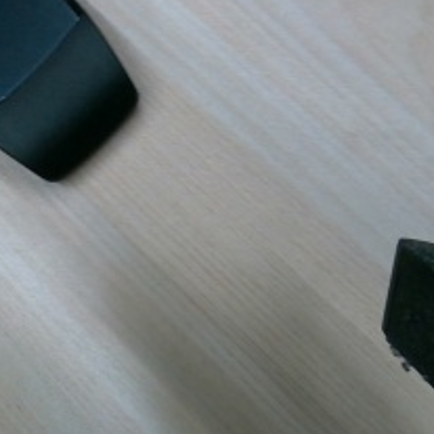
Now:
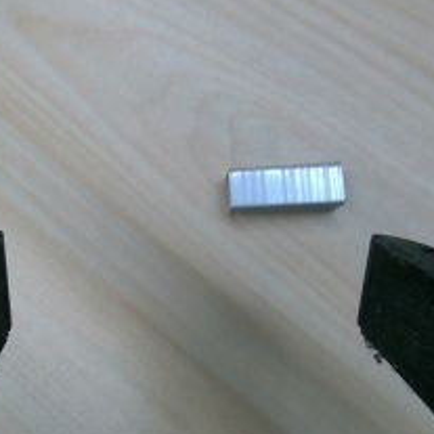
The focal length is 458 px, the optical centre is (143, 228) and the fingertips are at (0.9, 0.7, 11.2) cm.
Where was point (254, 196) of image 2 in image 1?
out of view
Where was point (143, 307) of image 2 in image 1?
[345, 226]
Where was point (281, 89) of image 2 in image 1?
out of view
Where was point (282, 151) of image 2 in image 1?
out of view
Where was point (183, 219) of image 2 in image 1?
[397, 130]
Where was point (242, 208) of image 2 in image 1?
out of view
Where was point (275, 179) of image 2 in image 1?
out of view
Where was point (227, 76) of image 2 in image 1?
out of view
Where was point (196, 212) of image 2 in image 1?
[414, 124]
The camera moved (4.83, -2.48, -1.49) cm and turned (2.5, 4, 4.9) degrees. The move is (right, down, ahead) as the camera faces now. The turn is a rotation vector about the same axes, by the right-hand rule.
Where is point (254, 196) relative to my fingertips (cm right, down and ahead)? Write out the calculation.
Same point in image 1: out of view, so can't triangulate
Depth: about 14.0 cm
Right of the camera = (x - centre x) * depth / focal length = (254 - 143) * 14.0 / 458 = 3.4 cm
Down from the camera = (y - centre y) * depth / focal length = (196 - 228) * 14.0 / 458 = -1.0 cm
From the fingertips = (right, down, depth) - fingertips = (3.4, -1.0, 14.0) - (0.9, 0.7, 11.2) = (2.5, -1.7, 2.8) cm
Would closing now pinch that exact spot? no
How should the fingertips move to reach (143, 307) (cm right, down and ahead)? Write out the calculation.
Same point in image 1: (345, 226)
Lens distortion: small
With the camera's turn undone = (345, 226) rotated by (-2.5, -4, -4.9) degrees = (308, 230)
Shift in x = 308 - 143 = 165 px
Pixels from centre = 308 - 143 = 165 px
Depth = (focal length * move right - pixels from centre * move ahead) / shift = (458 * 4.83 - 165 * (-1.49)) / 165 = (2212.14 - (-245.85)) / 165 = 2457.99 / 165 = 14.9 cm
Right of the camera = (x - centre x) * depth / focal length = (143 - 143) * 14.9 / 458 = 0.0 cm
Down from the camera = (y - centre y) * depth / focal length = (307 - 228) * 14.9 / 458 = 2.6 cm
From the fingertips = (right, down, depth) - fingertips = (0.0, 2.6, 14.9) - (0.9, 0.7, 11.2) = (-0.9, 1.9, 3.7) cm
Would closing now pinch that exact spot? no
